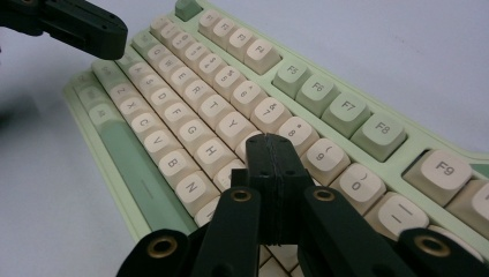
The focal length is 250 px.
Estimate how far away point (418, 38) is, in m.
0.19
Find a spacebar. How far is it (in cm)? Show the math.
Pixel: (164, 211)
Opposite edges: (130, 191), (158, 172)
Span in the image = √((158 - 130)² + (191 - 172)²) = 34 px
Physical span ≈ 1.7 cm
Distance from the camera = focal length · physical span / span in the image = 250 · 1.7 / 34 = 12.5 cm
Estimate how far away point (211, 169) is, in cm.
12.8
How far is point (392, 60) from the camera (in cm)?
18.5
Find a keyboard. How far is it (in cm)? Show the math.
Pixel: (205, 85)
Opposite edges: (72, 114), (439, 138)
Span in the image = √((439 - 72)² + (138 - 114)²) = 368 px
Physical span ≈ 22.5 cm
Distance from the camera = focal length · physical span / span in the image = 250 · 22.5 / 368 = 15.3 cm
